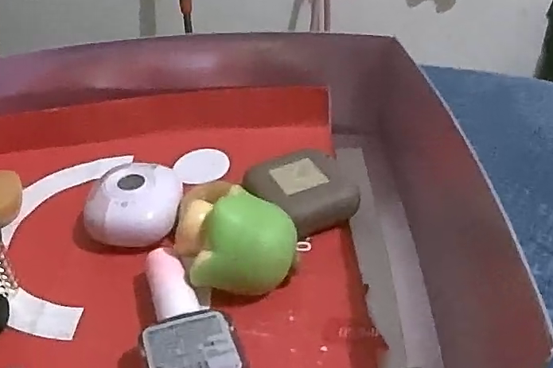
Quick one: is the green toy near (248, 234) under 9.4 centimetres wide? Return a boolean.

True

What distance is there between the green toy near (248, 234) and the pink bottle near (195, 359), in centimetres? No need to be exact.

Approximately 5 centimetres

